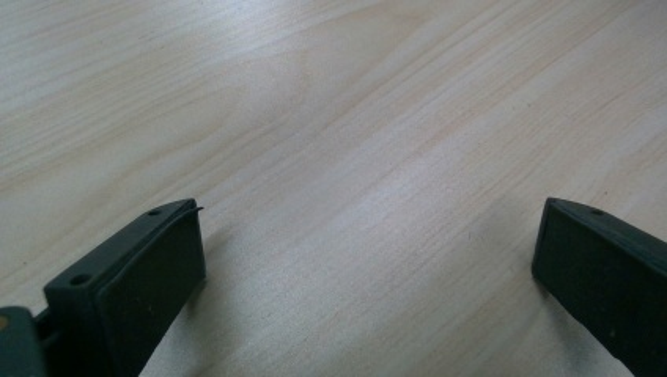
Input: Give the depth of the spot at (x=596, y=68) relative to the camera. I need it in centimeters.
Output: Roughly 13.3 centimeters.
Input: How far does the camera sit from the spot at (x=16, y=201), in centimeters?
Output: 10.9 centimeters.
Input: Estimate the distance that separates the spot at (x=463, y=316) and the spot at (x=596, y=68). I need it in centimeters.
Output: Somewhere around 11.4 centimeters.
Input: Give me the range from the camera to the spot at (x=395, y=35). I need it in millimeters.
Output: I'd estimate 142 millimeters.
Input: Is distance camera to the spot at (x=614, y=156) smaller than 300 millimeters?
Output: Yes.
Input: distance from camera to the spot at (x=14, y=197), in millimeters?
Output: Roughly 110 millimeters from the viewpoint.
